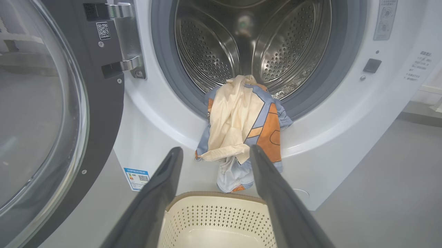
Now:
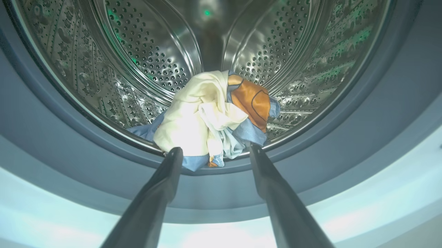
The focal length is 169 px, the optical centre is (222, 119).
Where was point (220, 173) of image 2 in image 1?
hidden
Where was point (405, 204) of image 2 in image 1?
[349, 113]
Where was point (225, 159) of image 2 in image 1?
hidden
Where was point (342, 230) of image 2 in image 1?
[319, 133]
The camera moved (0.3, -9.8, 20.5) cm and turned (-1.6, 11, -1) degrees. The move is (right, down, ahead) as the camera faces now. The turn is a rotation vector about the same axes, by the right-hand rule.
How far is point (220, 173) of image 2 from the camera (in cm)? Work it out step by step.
Match in image 1: hidden, so can't triangulate
Depth ≈ 19.4 cm
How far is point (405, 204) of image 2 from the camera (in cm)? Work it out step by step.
Match in image 1: (349, 113)
Lens distortion: too large to triangulate
Depth ≈ 14.9 cm
